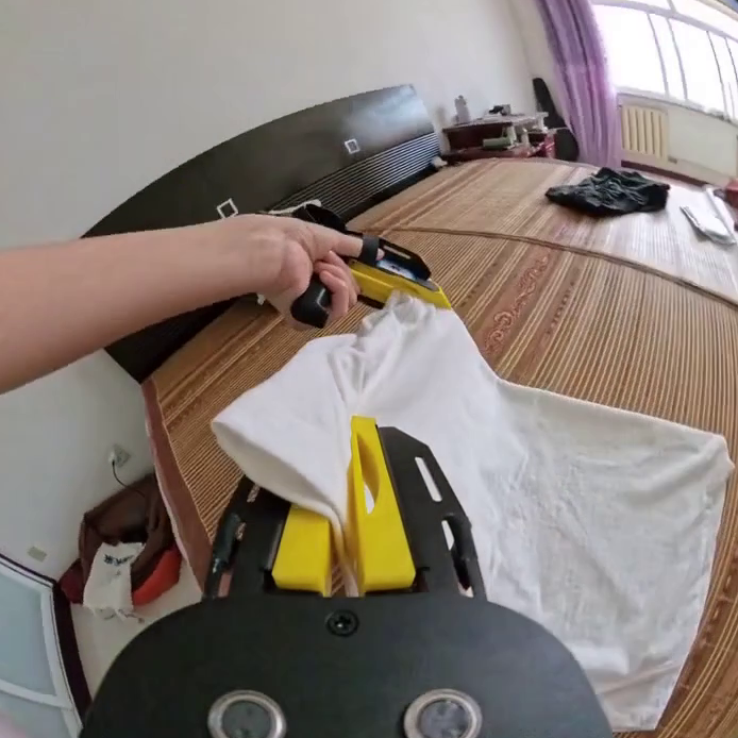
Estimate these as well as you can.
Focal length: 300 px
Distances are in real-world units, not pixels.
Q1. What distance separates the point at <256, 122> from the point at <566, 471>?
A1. Approx. 153.7 cm

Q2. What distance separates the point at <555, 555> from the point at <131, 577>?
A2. Approx. 153.8 cm

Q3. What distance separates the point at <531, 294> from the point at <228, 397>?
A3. Approx. 72.0 cm

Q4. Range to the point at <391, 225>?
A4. Approx. 102.4 cm

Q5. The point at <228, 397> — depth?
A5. Approx. 66.4 cm

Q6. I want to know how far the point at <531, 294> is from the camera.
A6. Approx. 56.2 cm

